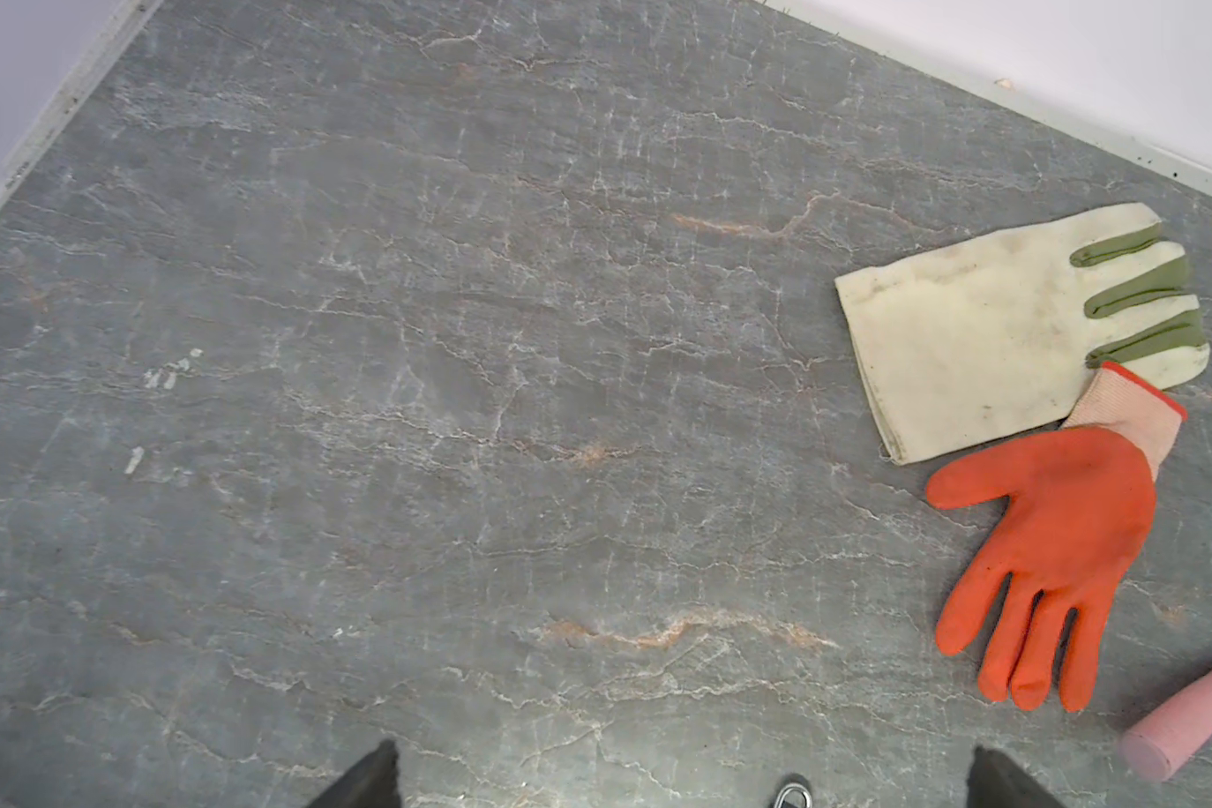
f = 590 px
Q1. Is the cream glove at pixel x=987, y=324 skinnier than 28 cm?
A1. yes

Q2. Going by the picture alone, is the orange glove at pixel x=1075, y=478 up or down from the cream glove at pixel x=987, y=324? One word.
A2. down

